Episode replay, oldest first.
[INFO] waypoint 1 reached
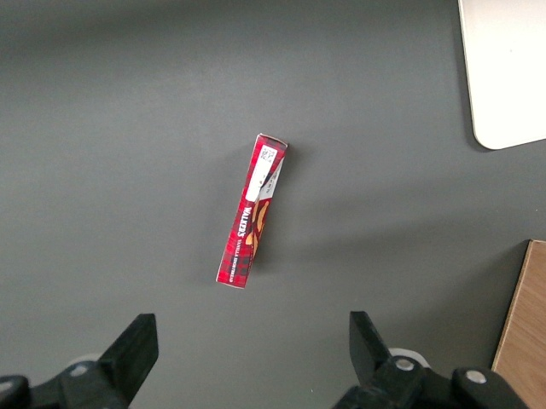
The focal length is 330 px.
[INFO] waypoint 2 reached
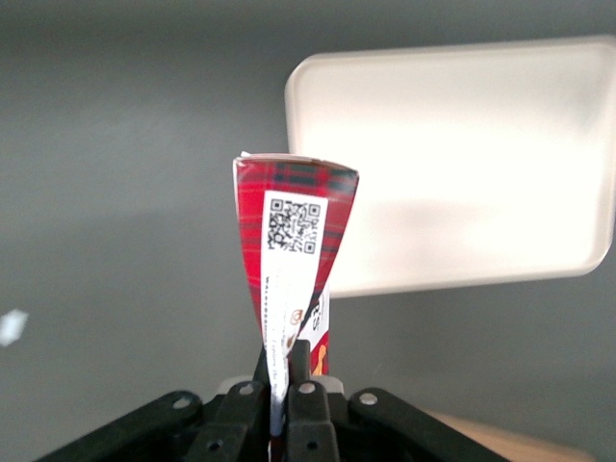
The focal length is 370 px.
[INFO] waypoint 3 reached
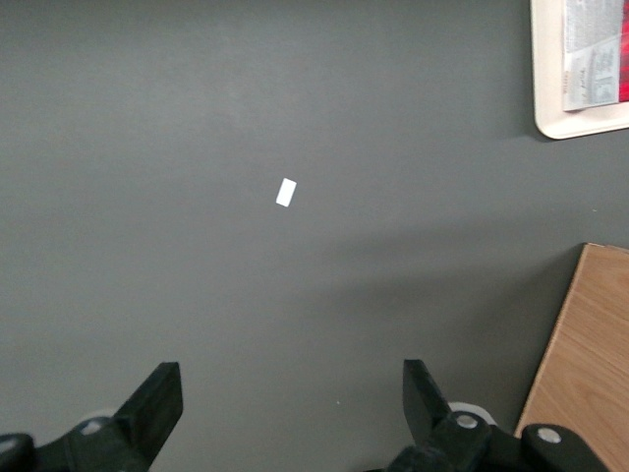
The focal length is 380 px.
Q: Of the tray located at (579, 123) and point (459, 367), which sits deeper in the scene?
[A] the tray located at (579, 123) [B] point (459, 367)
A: [B]
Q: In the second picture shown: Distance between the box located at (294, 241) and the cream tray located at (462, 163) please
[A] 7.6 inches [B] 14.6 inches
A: [B]
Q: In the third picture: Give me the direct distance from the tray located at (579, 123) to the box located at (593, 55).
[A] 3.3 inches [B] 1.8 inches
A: [A]
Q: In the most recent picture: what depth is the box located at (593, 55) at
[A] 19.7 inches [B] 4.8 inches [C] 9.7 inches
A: [A]
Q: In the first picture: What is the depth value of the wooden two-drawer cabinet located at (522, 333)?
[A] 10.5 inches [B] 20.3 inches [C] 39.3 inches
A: [B]
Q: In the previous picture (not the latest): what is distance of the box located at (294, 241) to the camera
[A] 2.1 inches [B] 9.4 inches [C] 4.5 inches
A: [C]
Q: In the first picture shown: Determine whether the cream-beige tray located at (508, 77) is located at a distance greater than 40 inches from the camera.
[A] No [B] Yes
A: [A]
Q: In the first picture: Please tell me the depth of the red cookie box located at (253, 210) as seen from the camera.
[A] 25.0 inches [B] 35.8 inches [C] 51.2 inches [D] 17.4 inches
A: [D]
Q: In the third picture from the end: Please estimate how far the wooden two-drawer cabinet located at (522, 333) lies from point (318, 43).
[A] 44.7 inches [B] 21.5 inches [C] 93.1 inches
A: [B]
